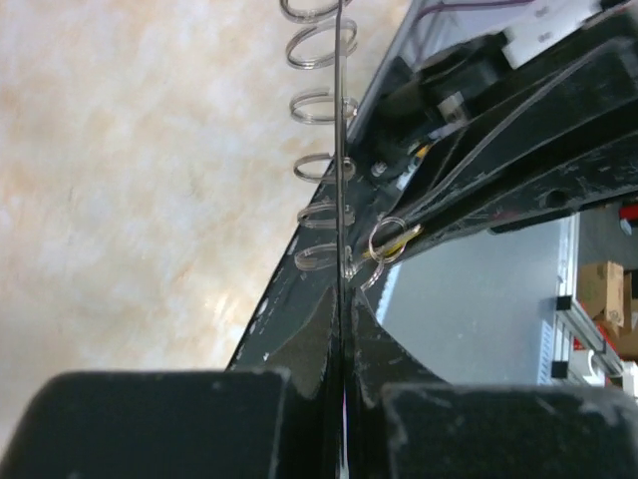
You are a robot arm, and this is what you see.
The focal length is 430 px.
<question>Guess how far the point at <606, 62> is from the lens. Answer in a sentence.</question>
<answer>I'd estimate 142 mm.</answer>
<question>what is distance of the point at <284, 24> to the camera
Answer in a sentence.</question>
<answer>That's 430 mm.</answer>
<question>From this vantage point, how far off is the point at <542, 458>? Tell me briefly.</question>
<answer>Roughly 29 mm.</answer>
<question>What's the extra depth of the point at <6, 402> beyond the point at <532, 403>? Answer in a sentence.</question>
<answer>Depth difference is 204 mm.</answer>
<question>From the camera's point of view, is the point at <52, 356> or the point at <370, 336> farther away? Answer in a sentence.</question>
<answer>That would be the point at <52, 356>.</answer>
